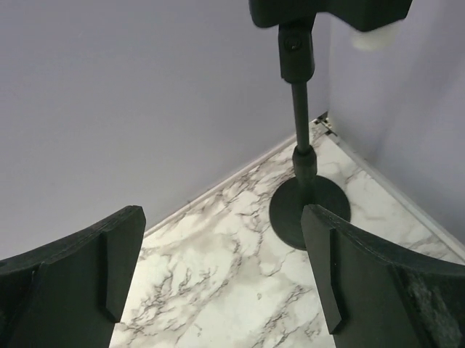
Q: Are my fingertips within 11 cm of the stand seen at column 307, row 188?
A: No
